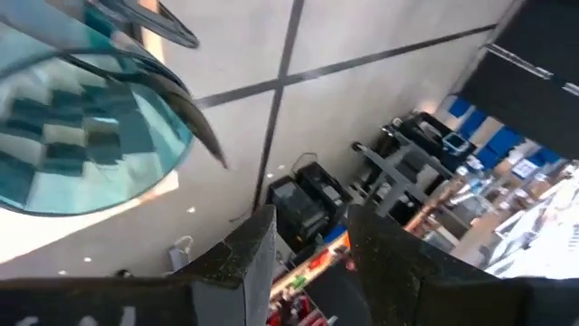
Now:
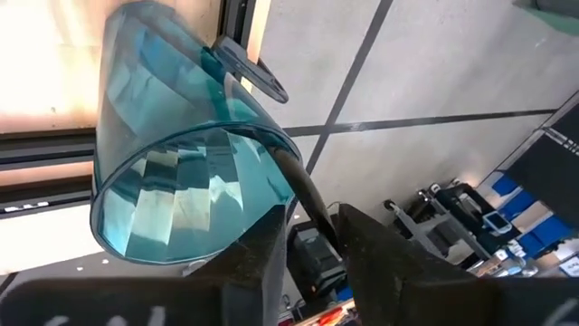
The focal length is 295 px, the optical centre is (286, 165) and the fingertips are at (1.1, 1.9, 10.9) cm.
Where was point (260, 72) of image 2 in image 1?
[160, 19]
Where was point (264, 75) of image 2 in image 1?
[166, 22]
